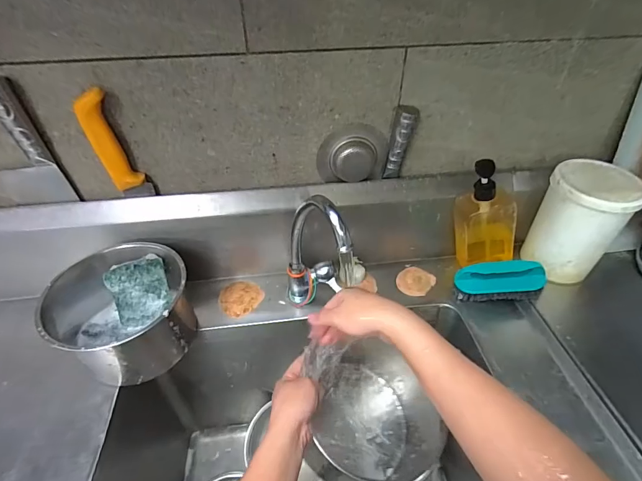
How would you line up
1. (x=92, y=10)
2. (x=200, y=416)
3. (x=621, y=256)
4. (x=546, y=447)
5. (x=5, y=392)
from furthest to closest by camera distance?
(x=200, y=416)
(x=621, y=256)
(x=5, y=392)
(x=92, y=10)
(x=546, y=447)

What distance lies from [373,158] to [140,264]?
377mm

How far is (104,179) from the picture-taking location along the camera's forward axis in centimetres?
51.8

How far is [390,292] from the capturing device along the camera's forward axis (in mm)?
623

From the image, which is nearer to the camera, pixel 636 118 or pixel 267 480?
pixel 267 480

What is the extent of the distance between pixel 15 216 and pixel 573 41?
2.760 ft

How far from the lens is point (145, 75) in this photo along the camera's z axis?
0.440 m

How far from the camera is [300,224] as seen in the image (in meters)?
0.478

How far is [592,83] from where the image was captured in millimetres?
533

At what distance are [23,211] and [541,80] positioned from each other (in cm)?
79.2

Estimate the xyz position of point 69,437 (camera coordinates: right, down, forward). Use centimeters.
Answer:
(-30.6, 24.0, 43.8)

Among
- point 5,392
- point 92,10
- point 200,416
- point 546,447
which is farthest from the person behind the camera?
point 200,416

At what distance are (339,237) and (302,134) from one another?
0.215m

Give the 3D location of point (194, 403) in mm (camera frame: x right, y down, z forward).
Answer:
(-245, 318, 700)

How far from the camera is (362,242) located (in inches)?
24.60

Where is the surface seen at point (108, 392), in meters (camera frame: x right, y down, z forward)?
(-0.282, 0.203, 0.480)

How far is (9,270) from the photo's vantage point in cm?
78.4

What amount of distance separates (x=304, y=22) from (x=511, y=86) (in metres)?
0.310

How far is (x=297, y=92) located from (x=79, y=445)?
0.514m

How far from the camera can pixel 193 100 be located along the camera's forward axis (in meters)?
0.468

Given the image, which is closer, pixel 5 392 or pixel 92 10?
pixel 92 10

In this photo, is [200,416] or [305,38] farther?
[200,416]

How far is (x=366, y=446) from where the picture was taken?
54.1 cm
